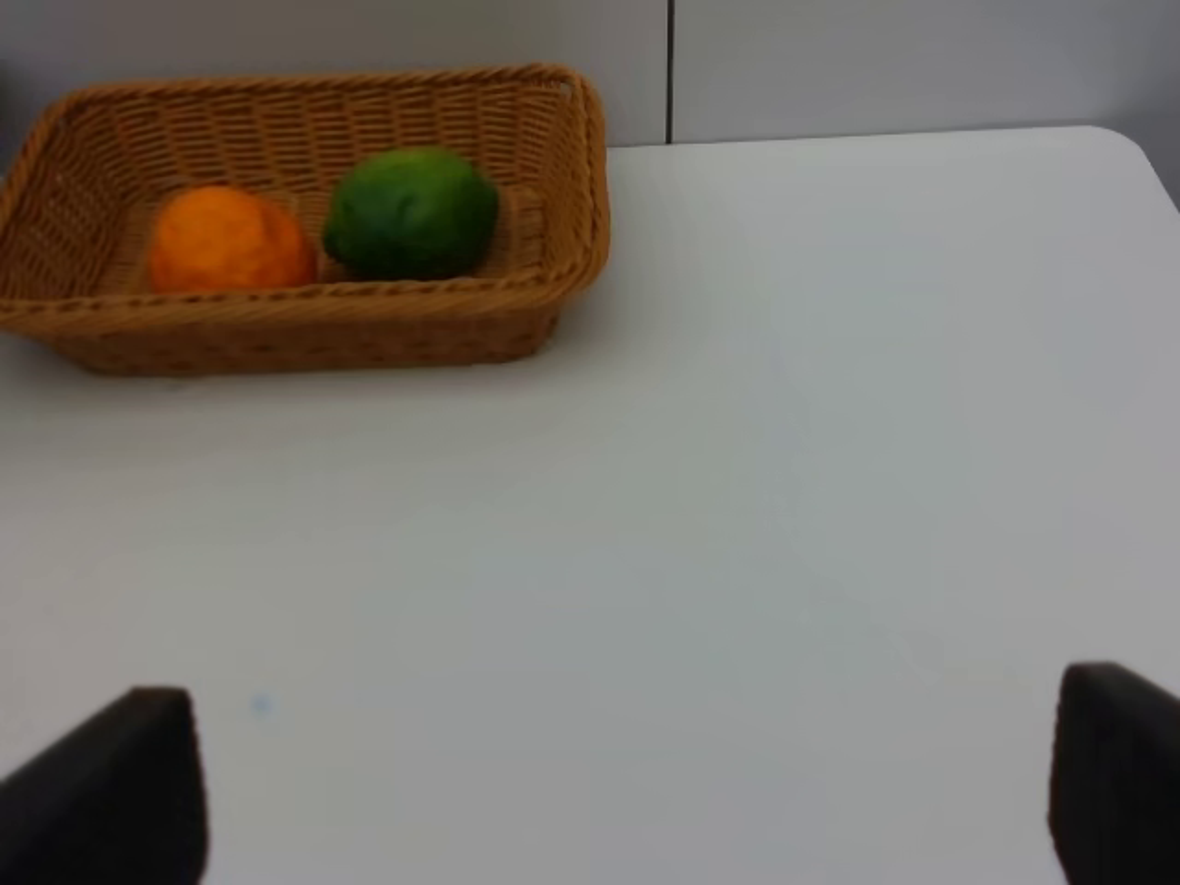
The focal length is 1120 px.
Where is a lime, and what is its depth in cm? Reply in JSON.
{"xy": [412, 216], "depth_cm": 54.3}
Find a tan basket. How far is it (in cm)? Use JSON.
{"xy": [107, 152], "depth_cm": 62.7}
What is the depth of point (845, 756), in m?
0.41
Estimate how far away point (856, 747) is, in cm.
41.0
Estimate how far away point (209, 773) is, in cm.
41.0
